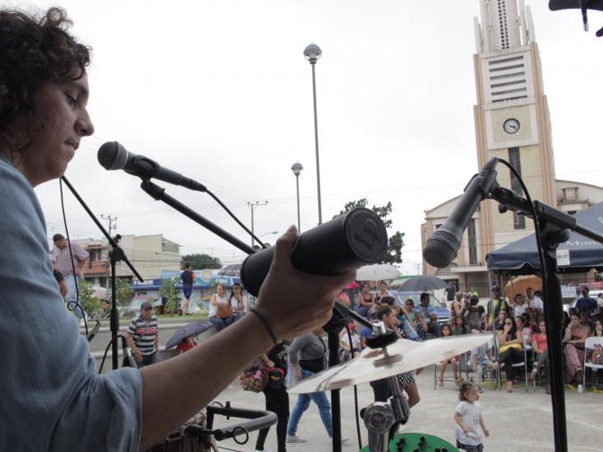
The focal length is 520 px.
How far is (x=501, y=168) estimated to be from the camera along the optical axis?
42931 mm

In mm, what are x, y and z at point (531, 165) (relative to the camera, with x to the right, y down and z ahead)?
(21497, -5632, 49330)

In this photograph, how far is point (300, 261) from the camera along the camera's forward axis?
963mm

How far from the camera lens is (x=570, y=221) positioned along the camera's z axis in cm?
246

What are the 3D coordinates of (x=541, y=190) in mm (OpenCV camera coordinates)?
(22299, -3324, 49080)

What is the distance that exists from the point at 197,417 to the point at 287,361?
18.7ft

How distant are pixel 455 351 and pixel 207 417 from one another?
49.3 inches

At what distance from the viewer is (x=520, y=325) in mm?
11607

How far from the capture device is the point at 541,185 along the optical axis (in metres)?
49.0

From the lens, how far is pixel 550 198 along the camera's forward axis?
48.8 meters

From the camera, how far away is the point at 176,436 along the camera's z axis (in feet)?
7.04

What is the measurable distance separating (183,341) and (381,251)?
9495mm

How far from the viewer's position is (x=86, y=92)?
1.21 m

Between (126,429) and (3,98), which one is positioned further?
(3,98)

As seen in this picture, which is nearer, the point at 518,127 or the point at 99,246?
the point at 518,127

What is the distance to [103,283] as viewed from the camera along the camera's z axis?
202 feet

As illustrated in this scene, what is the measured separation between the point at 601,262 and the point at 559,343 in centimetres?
941

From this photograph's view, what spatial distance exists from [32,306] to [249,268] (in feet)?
1.76

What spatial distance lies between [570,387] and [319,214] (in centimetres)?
698

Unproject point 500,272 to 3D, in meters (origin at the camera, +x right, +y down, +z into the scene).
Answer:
(4.87, 1.14, 12.87)

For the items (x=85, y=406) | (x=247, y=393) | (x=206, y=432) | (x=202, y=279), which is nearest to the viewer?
(x=85, y=406)

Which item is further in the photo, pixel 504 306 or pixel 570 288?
pixel 570 288

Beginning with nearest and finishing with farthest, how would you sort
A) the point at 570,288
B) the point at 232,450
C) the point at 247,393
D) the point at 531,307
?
the point at 232,450 → the point at 247,393 → the point at 531,307 → the point at 570,288
